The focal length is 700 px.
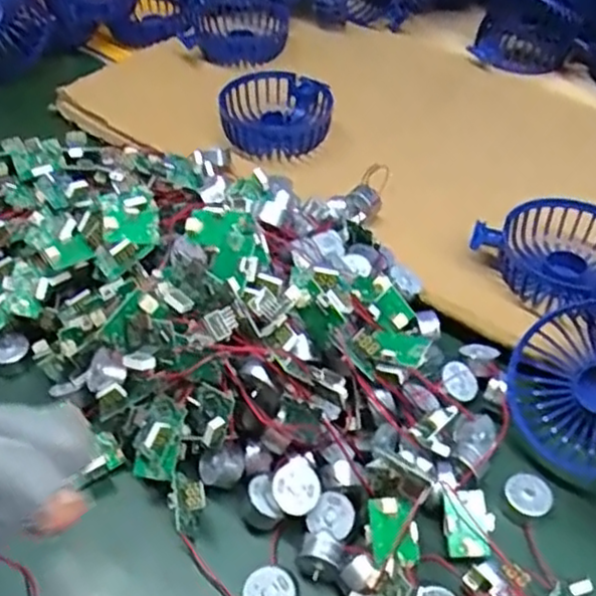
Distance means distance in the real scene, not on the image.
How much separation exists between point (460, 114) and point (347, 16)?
0.774 ft

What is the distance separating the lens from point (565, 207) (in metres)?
0.470

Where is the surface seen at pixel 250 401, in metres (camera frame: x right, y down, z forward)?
(-0.023, 0.049, 0.334)

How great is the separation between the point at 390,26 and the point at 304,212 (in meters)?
0.366

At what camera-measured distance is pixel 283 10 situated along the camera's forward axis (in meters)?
0.654

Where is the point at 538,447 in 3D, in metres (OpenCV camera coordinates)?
(0.130, 0.081, 0.378)

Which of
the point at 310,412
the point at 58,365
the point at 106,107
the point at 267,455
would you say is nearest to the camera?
the point at 310,412

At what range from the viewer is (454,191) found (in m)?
0.522

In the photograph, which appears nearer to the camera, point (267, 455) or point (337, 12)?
point (267, 455)

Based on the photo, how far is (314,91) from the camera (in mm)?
583

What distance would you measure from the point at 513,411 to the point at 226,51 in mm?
440

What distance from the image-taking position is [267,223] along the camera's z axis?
1.362 ft

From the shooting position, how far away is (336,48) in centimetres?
69.4

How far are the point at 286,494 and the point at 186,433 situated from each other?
0.206 ft

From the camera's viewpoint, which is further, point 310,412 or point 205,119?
point 205,119

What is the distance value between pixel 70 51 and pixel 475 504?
23.06 inches

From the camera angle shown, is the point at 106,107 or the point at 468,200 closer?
the point at 468,200

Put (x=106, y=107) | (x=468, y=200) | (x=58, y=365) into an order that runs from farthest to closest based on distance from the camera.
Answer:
(x=106, y=107)
(x=468, y=200)
(x=58, y=365)

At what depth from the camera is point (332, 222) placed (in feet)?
1.498

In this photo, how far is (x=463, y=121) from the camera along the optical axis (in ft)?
1.888

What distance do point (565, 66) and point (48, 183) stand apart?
50.6 cm

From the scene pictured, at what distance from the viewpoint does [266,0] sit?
2.345 feet

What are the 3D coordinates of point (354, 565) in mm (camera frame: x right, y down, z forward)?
(25, 119, 310)
